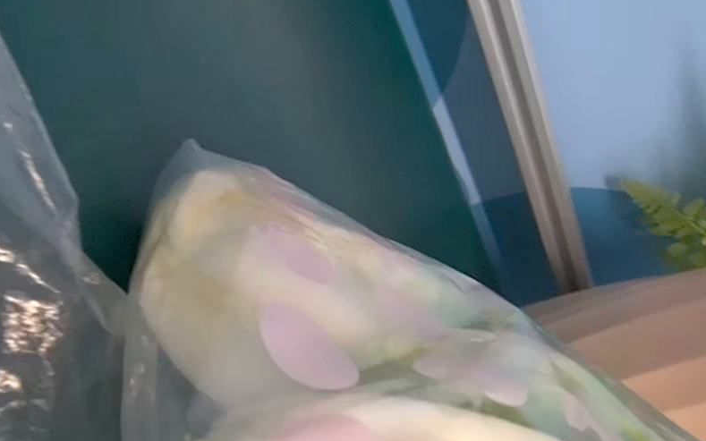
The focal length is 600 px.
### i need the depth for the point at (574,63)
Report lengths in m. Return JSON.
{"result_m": 0.554}

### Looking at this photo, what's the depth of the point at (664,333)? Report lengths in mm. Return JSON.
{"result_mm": 501}

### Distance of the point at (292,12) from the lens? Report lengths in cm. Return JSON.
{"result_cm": 34.8}

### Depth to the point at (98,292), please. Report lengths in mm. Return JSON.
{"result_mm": 183}

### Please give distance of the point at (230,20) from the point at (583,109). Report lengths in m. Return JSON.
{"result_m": 0.384}

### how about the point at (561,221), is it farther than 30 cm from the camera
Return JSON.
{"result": true}

